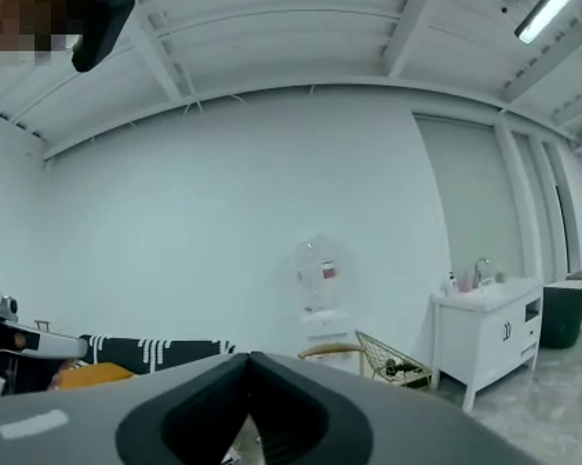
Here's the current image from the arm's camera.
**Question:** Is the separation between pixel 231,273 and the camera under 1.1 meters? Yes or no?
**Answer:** no

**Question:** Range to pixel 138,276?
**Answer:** about 1.39 meters

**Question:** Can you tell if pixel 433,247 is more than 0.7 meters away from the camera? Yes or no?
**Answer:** yes

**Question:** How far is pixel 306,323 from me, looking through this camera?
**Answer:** about 1.23 meters

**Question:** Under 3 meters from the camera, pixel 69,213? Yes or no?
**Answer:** yes

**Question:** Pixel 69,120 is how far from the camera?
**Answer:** about 1.25 meters

